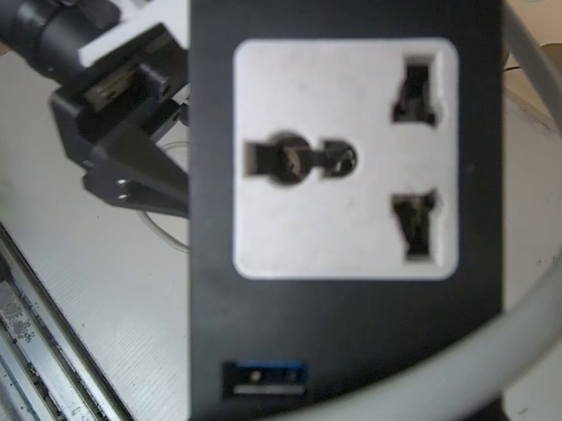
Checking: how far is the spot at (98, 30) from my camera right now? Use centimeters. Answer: Looks like 18.8 cm.
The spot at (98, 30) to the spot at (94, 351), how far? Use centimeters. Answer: I get 40.3 cm.
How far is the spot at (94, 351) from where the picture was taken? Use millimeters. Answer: Around 483 mm.
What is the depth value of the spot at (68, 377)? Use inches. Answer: 19.0 in from the camera.
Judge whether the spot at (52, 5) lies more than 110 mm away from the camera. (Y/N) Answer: Y
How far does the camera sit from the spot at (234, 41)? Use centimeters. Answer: Looks like 6.0 cm.
